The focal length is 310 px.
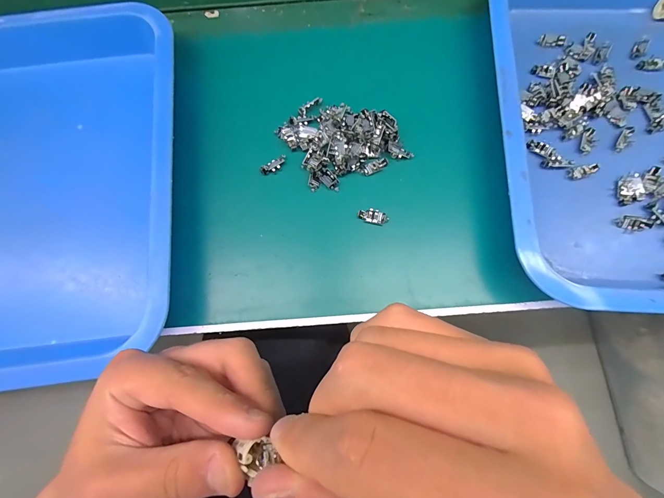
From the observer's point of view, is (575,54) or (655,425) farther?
(655,425)

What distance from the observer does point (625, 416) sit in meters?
0.856

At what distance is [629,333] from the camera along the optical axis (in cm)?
81.5

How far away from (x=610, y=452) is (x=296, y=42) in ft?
4.163

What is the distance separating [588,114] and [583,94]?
21 millimetres

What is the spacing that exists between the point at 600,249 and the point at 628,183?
64 millimetres

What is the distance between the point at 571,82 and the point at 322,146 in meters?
0.243

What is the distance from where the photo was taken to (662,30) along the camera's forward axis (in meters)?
0.316

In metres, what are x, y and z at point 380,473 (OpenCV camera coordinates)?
(0.011, 0.051, 0.071)

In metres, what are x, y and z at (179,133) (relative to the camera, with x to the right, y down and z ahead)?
(-0.135, -0.102, 0.276)

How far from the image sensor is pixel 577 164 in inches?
10.93

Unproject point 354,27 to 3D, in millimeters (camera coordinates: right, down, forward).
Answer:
(25, -246, 347)

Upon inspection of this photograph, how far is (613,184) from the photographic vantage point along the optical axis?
0.273 metres

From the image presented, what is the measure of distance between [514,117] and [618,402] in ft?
3.426

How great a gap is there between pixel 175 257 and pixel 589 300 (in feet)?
1.039

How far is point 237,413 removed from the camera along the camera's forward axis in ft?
0.398

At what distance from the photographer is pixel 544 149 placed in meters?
0.284

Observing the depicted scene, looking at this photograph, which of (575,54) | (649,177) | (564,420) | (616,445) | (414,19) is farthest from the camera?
(616,445)

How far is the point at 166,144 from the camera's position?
26.2 centimetres

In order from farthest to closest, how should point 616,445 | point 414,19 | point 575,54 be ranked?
point 616,445, point 414,19, point 575,54

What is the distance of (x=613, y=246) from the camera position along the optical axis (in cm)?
26.4

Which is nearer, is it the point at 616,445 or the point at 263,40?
the point at 263,40

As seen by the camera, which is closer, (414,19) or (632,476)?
(414,19)
